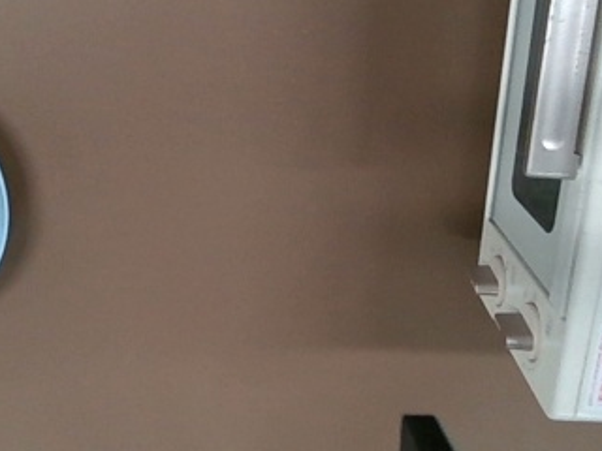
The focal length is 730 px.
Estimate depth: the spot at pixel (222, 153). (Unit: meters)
About 0.581 meters.

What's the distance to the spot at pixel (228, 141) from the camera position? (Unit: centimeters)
About 57.8 centimeters.

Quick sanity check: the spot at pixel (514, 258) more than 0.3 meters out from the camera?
Yes.

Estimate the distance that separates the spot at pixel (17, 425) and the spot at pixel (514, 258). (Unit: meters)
About 0.465 meters.

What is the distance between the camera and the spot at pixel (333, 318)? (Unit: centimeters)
About 64.0 centimeters.

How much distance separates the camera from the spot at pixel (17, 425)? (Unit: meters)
About 0.665 meters.

